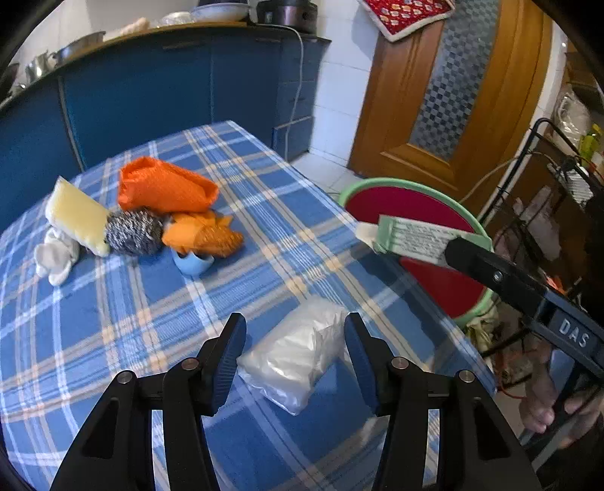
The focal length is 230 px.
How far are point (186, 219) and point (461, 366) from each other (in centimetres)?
26.2

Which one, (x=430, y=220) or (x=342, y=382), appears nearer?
(x=342, y=382)

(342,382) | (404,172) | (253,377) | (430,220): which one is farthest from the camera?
(404,172)

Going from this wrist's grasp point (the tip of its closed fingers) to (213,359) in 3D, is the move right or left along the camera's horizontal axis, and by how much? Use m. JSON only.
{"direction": "left", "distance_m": 0.031}

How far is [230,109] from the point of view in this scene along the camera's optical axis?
71.0 cm

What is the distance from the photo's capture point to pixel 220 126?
1.172ft

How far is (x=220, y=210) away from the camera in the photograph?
218 mm

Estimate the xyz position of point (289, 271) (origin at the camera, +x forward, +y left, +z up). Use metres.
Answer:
(0.181, 0.006, -0.010)

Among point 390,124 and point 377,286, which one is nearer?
point 377,286

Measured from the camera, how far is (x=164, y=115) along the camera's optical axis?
504 mm

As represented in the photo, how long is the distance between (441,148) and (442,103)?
0.25 m

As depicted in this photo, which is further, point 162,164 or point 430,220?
point 430,220

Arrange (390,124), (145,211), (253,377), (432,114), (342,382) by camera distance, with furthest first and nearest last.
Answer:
(390,124) > (432,114) > (145,211) > (342,382) > (253,377)

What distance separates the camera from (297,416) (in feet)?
0.39

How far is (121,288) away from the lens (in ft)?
0.51

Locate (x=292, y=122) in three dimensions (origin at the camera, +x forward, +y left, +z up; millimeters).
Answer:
(1095, 23, 722)

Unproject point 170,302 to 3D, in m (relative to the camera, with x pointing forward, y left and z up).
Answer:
(0.154, 0.094, -0.033)

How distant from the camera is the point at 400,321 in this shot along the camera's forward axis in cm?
16.3

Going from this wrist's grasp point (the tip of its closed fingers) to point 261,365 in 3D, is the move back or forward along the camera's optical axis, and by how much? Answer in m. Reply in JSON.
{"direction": "back", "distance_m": 0.031}

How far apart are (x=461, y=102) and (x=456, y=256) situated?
1.19 metres

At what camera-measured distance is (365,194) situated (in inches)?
12.87

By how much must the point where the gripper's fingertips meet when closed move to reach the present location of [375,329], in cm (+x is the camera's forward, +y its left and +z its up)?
(2.7, -5.8, -1.7)

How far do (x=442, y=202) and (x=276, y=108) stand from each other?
0.92m

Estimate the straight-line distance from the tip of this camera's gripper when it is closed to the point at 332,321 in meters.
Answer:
0.02

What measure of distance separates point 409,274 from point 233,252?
0.15 metres

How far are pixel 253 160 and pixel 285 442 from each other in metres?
0.30

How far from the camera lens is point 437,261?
12.9cm
